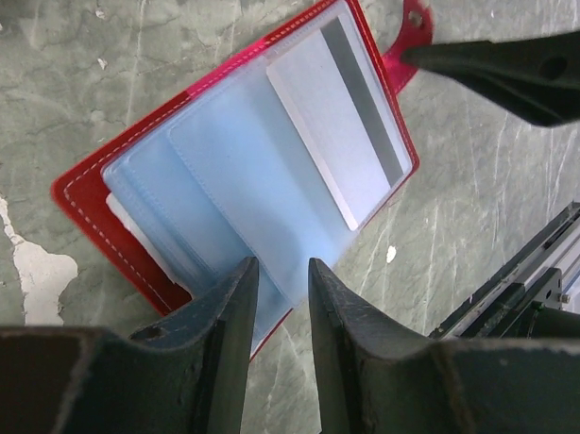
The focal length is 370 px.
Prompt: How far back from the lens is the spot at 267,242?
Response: Measured from the camera, the spot at 267,242 is 15 cm away.

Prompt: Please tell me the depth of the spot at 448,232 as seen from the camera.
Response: Looking through the camera, the spot at 448,232 is about 27 cm away.

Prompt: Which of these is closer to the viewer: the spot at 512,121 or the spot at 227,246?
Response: The spot at 512,121 and the spot at 227,246 differ in depth, and the closer of them is the spot at 227,246.

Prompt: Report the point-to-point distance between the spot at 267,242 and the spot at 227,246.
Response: Going straight from the spot at 267,242 to the spot at 227,246 covers 2 cm.

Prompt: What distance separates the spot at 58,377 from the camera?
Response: Measured from the camera, the spot at 58,377 is 3 cm away.

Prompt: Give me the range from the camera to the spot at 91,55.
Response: Along the camera's viewing axis, the spot at 91,55 is 12 cm out.

